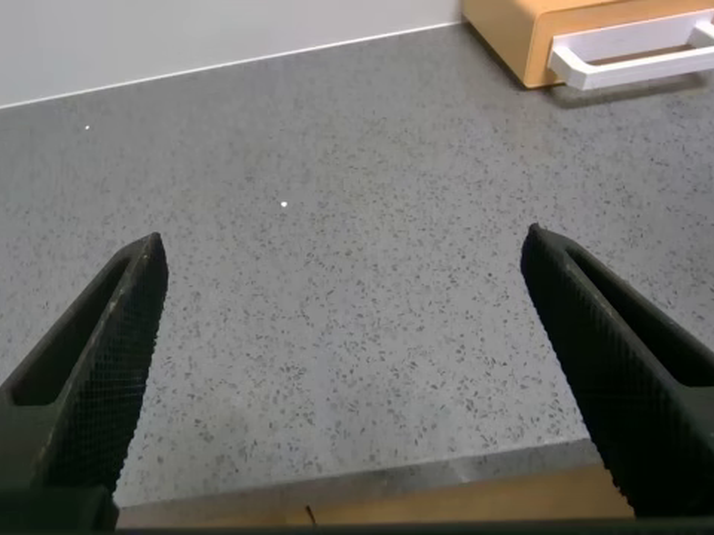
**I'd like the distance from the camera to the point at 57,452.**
6 centimeters

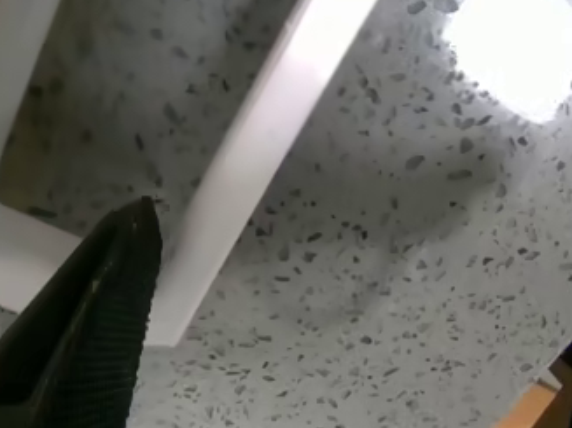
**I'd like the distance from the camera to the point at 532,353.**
17 centimeters

